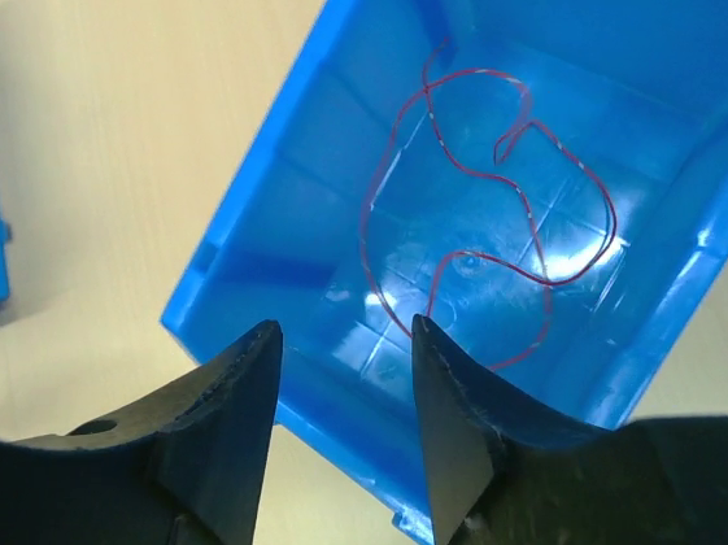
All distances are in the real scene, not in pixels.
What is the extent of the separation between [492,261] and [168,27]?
0.877 ft

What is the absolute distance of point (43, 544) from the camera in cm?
4.6

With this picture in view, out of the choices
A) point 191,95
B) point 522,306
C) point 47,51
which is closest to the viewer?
point 522,306

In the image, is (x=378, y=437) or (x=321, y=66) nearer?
(x=321, y=66)

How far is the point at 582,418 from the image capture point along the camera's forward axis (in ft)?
0.484

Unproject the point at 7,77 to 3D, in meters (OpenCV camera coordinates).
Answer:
(-0.277, -0.151, 0.390)

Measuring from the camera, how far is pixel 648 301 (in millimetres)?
150

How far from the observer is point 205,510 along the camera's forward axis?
79 mm

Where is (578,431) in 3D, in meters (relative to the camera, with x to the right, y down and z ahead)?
(0.029, 0.021, 0.069)

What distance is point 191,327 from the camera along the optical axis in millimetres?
195

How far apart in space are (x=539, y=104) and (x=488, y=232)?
0.228 ft

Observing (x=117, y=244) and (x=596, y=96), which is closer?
(x=596, y=96)

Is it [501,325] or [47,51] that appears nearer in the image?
[501,325]

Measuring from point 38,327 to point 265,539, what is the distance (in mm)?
220

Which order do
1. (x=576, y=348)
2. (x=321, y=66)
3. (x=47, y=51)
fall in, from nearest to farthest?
(x=321, y=66) → (x=576, y=348) → (x=47, y=51)

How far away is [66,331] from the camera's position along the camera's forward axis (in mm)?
354

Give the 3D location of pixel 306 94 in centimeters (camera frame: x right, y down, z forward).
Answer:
(-2.0, -6.4, 18.2)

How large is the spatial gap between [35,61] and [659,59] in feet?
1.361

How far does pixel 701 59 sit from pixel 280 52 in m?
0.223

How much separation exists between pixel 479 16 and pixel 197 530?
254 millimetres

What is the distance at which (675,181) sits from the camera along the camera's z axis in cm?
22.6

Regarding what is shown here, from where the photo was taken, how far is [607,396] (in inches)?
5.65

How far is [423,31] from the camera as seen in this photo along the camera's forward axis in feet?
0.752
